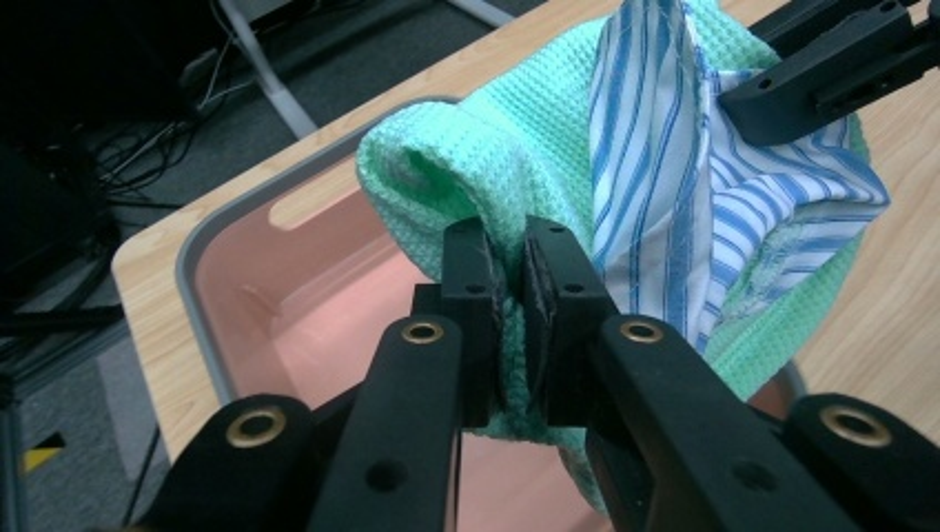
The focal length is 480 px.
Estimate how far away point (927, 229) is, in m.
0.298
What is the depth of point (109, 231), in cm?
138.1
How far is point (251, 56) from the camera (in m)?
1.518
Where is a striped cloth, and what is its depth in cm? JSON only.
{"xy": [779, 216], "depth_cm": 12.7}
